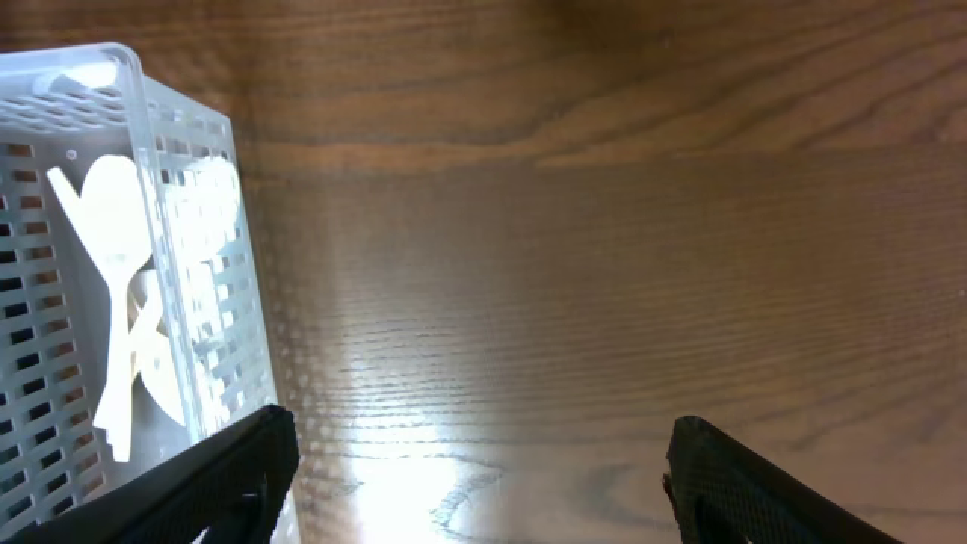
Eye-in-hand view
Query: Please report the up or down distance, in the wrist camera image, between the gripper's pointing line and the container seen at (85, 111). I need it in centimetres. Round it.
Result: Should be 4 cm up.
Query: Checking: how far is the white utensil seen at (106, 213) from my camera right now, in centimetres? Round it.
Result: 25 cm or so.
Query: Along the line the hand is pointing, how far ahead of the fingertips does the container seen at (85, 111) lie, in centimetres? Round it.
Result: Around 16 cm to go.
